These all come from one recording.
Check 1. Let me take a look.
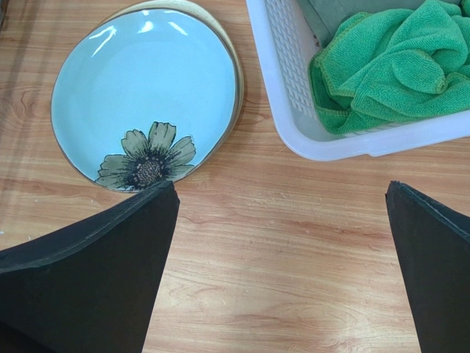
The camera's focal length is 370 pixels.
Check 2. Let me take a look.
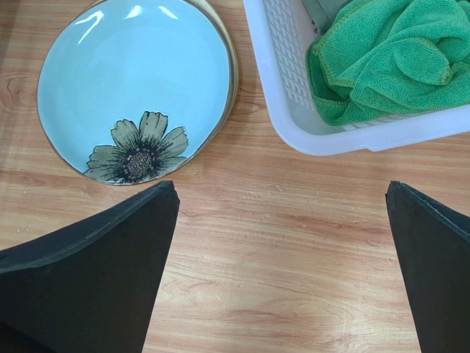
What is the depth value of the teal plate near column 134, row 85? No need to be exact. 375 mm
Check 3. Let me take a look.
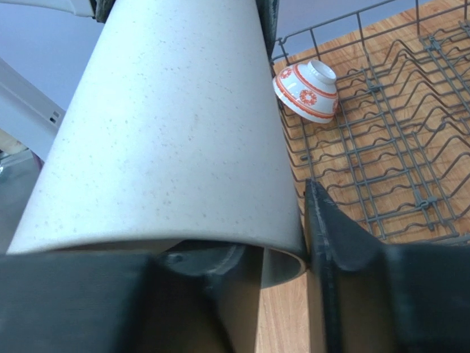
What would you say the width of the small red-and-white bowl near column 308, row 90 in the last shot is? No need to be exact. 101 mm
